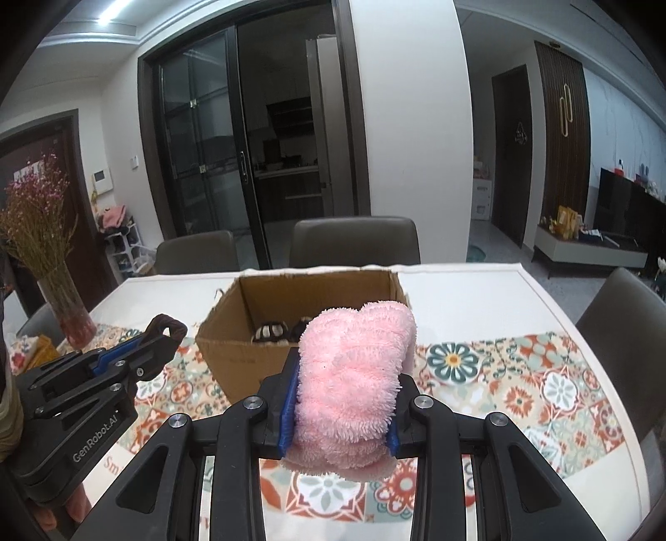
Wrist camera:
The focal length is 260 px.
Need to know the nearer one: point <389, 326> or point <315, 176>.
point <389, 326>
Work out how far point <378, 462> is from the fluffy pink plush roll located at <352, 379>. Measure in mm.
34
Report the depth difference of point <192, 173> with respect to the fluffy pink plush roll located at <352, 379>. Measure in mm.
1416
Answer this for the image: point <378, 462> closer to the camera than point <224, 97>?
Yes
